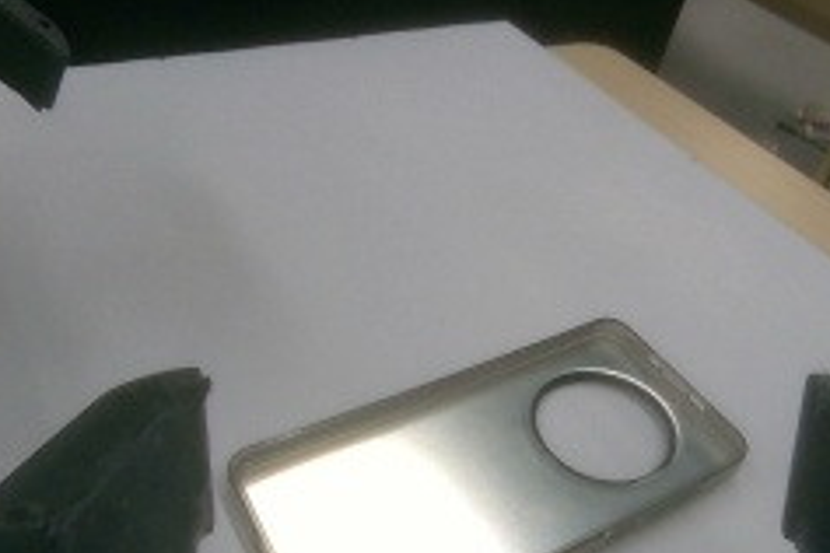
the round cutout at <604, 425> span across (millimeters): 53
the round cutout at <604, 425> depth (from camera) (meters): 0.281
